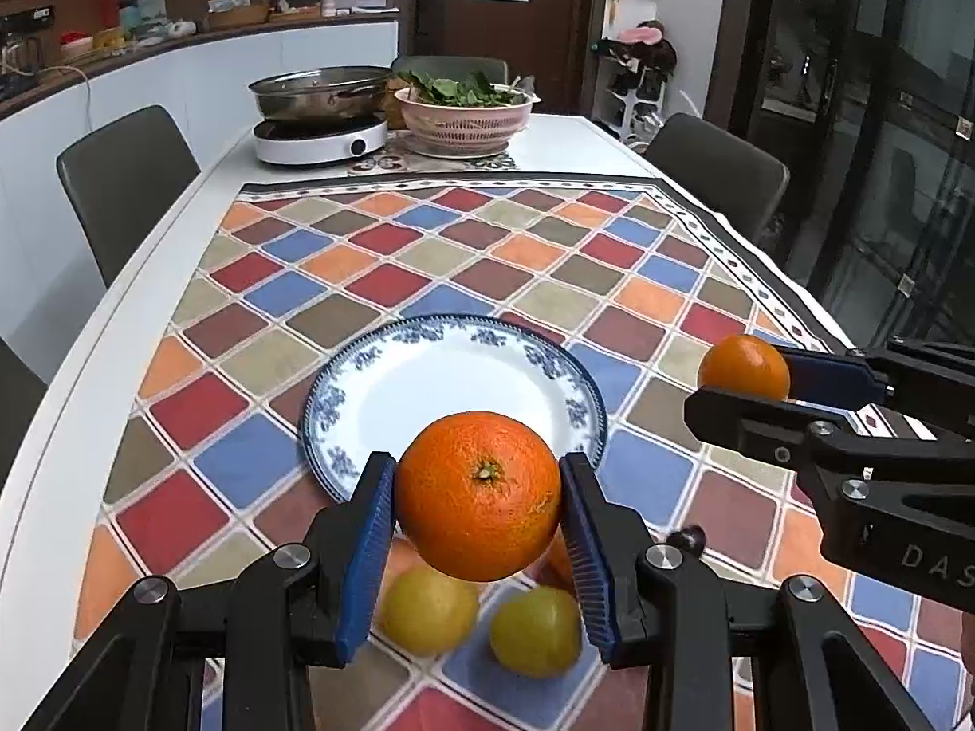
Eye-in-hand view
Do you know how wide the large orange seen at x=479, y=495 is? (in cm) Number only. 3.7
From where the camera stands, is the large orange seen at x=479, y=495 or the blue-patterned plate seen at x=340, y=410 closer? large orange
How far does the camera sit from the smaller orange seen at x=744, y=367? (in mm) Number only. 140
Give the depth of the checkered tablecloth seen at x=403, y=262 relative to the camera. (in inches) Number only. 20.8
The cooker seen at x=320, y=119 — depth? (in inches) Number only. 28.6
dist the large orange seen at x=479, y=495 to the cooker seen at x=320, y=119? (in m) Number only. 0.790
